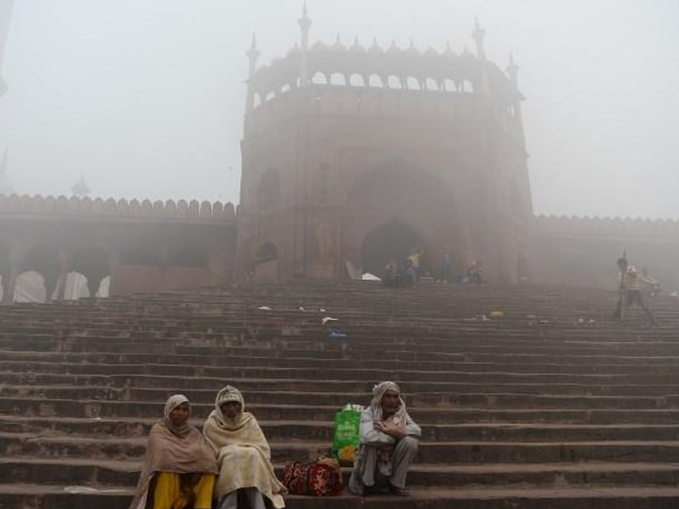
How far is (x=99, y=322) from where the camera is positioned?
23.7ft

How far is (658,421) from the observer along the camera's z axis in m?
4.83

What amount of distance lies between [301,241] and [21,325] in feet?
30.1

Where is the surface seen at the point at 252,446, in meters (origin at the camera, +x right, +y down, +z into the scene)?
(-0.55, 1.21, 3.21)

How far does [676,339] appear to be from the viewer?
725 cm

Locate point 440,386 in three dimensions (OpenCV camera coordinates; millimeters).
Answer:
(1039, 1368, 5323)

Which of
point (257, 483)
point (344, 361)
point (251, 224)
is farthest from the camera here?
point (251, 224)

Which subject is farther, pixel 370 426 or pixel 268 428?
pixel 268 428

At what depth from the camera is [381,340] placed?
680cm

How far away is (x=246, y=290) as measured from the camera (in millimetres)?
10252

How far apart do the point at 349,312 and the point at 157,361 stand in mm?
3725

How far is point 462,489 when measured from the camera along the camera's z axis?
11.8 feet

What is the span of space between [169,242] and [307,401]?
12644 millimetres

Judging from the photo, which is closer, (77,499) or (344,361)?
(77,499)

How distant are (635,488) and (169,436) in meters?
3.24

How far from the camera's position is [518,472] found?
146 inches

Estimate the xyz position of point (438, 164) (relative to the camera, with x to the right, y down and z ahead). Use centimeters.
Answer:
(321, -294, 1673)

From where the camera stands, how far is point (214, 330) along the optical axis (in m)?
6.98

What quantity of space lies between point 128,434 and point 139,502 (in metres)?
1.40

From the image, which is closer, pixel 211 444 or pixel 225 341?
pixel 211 444

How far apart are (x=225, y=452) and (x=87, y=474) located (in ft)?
3.74

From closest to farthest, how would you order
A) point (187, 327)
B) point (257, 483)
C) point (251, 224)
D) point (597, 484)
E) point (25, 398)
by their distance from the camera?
1. point (257, 483)
2. point (597, 484)
3. point (25, 398)
4. point (187, 327)
5. point (251, 224)

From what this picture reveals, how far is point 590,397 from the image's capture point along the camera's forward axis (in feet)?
17.0
